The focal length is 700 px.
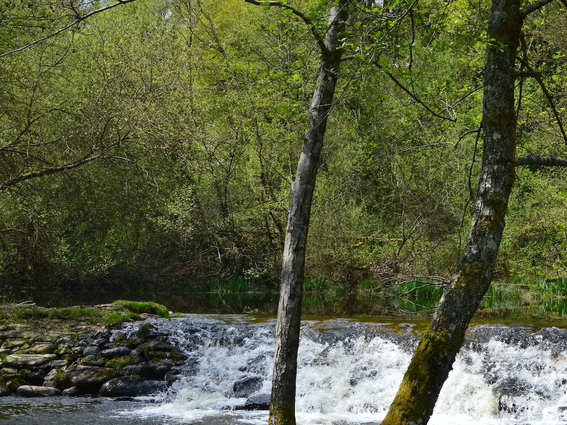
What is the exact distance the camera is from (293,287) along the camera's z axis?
197 inches

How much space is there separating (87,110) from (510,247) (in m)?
10.7

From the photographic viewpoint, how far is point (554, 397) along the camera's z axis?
9.35 m

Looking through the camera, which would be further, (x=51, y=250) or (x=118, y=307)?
(x=51, y=250)

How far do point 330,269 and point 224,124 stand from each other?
4.99 m

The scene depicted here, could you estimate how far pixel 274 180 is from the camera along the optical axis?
64.4 ft

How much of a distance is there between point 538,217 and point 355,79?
1473cm

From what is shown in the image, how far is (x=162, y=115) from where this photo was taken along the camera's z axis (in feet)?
50.6

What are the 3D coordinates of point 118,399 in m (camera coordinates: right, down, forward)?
(-2.37, 2.70, 10.23)

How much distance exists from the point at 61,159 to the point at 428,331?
36.7 ft

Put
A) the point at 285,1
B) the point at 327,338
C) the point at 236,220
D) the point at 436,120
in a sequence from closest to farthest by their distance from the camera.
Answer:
the point at 285,1, the point at 327,338, the point at 436,120, the point at 236,220

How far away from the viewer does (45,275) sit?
19612 mm

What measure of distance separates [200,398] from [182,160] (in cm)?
747

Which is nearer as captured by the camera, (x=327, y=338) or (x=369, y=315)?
(x=327, y=338)

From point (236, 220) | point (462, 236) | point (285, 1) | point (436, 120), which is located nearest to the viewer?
point (285, 1)

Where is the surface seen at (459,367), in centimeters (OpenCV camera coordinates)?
(260, 230, 1018)

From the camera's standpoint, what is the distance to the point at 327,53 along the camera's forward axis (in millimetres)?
4945

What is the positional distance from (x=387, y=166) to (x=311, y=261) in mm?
4144

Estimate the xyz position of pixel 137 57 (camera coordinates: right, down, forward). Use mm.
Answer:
(-3447, -3686, 16765)

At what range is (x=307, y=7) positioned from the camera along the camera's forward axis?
184 inches

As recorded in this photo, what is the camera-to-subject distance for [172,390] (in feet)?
34.4

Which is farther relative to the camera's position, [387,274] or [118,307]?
[387,274]

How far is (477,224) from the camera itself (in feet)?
12.1
